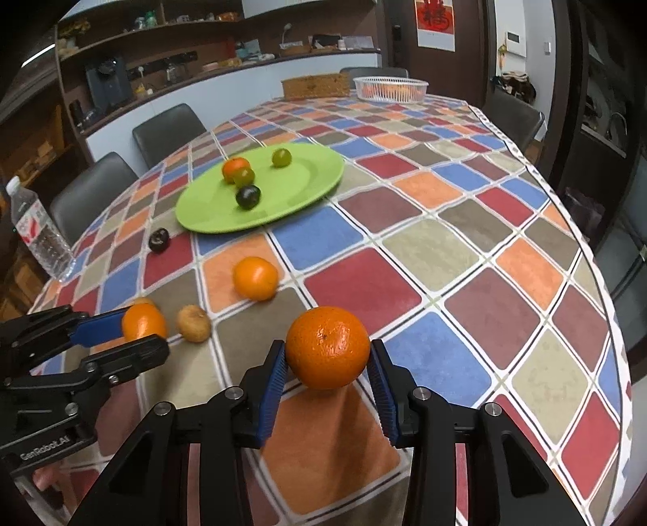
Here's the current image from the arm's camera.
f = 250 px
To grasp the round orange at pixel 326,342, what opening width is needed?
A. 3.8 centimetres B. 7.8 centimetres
A. 3.8 centimetres

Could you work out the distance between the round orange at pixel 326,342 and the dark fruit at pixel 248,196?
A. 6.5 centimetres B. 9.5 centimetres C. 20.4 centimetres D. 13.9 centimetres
C. 20.4 centimetres

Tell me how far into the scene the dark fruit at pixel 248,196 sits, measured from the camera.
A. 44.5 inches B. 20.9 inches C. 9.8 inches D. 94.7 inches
C. 9.8 inches

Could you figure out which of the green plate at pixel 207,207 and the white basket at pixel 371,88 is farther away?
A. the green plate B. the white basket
B. the white basket

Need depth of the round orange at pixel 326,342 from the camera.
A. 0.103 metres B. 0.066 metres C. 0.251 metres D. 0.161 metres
A. 0.103 metres

